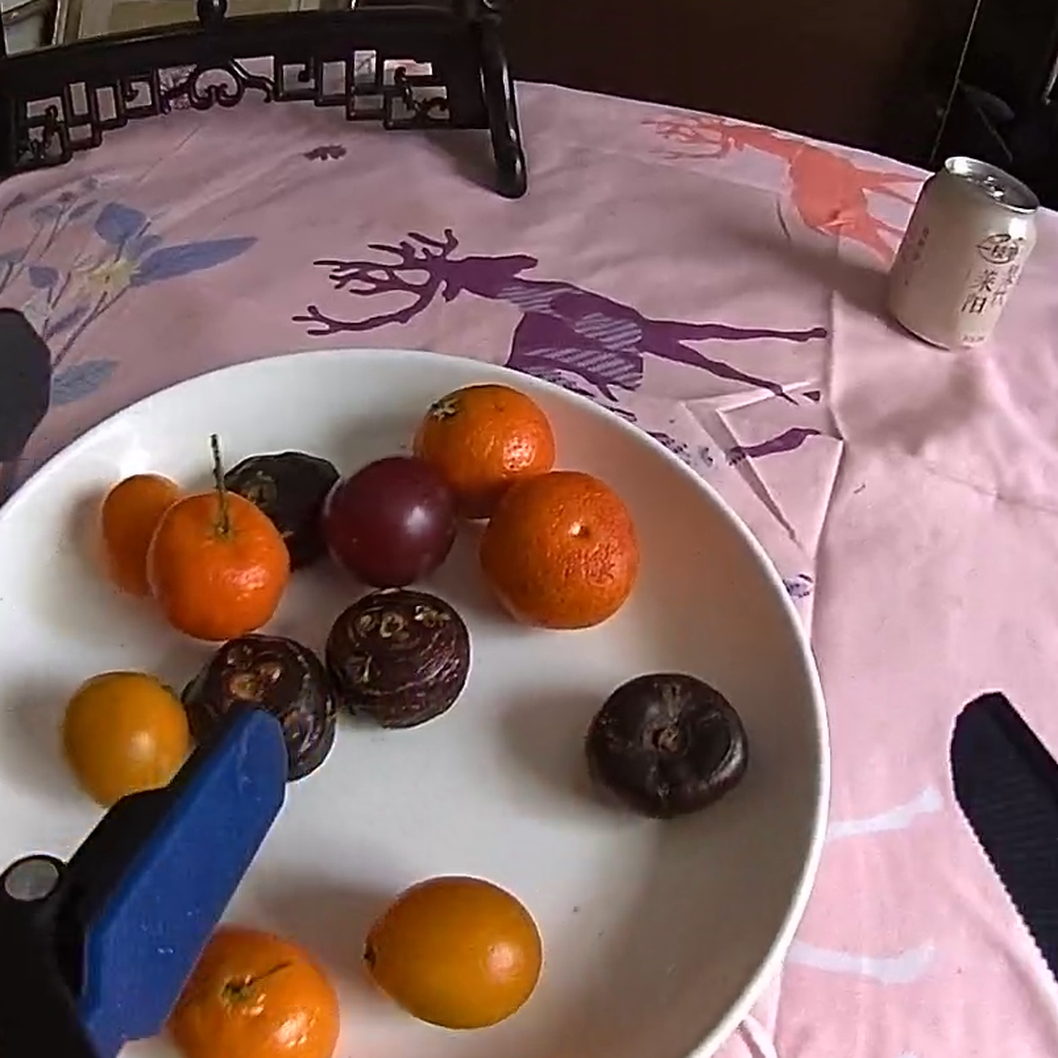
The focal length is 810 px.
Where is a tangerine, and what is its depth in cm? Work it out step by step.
Location: (557, 546)
Opposite edges: (481, 549), (638, 549)
Size in pixels = 638 - 481 = 157 px
Physical size ≈ 4.4 cm
Depth = focal length · physical size / size in pixels = 810 · 4.4 / 157 = 22.7 cm
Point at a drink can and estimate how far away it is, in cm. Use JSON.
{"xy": [975, 219], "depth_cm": 35.2}
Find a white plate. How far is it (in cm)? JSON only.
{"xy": [660, 920], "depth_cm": 18.1}
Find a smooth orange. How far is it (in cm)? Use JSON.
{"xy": [257, 1016], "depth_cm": 12.3}
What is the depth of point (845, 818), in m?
0.215
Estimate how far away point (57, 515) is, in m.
0.213
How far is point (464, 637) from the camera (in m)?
0.217
